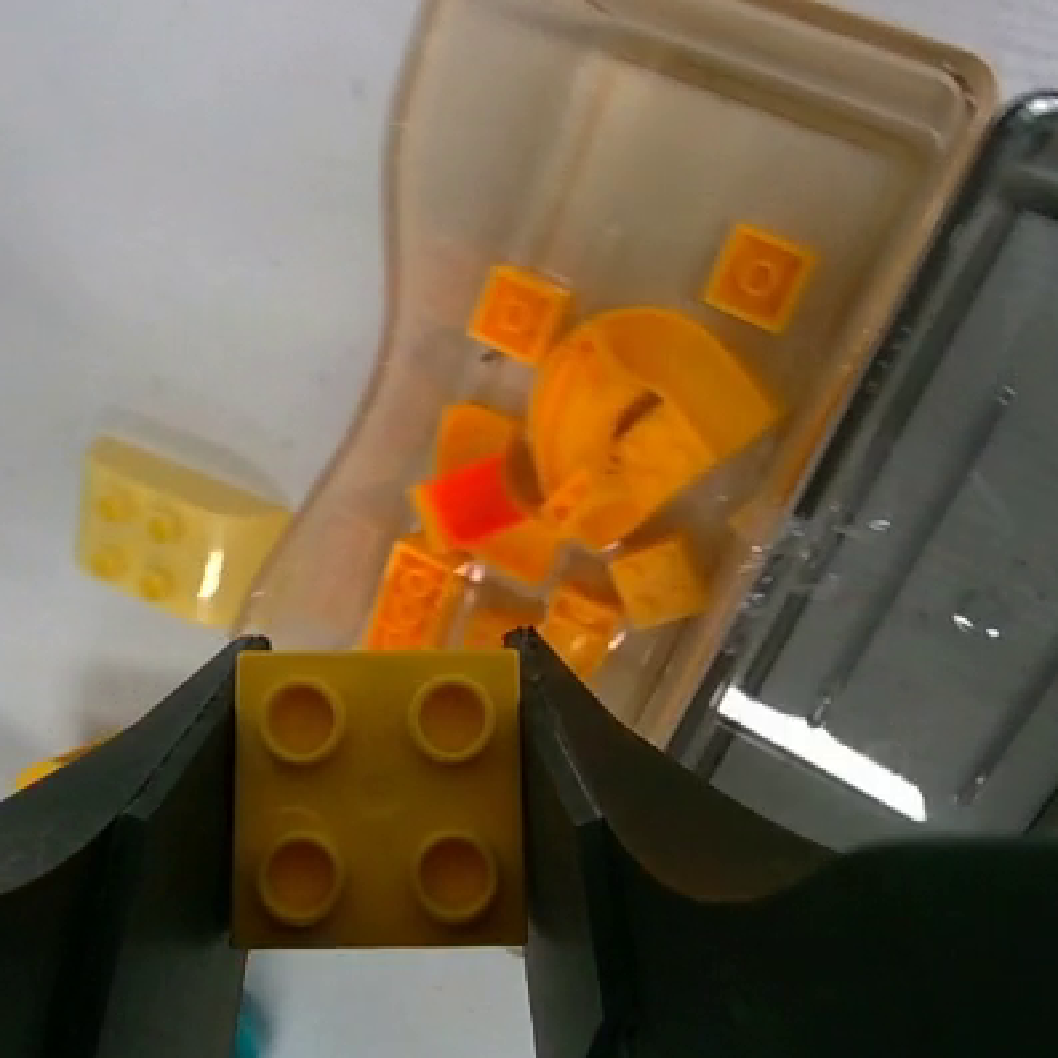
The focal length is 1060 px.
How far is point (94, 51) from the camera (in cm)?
26.2
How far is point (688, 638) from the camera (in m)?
0.229
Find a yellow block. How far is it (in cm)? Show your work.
Pixel: (377, 790)
Endpoints: (378, 654), (378, 944)
Size in the image = 944 - 654 = 290 px
Physical size ≈ 3.1 cm
Distance from the camera = focal length × physical size / size in the image = 1060 × 3.1 / 290 = 11.3 cm
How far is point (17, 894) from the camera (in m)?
0.061
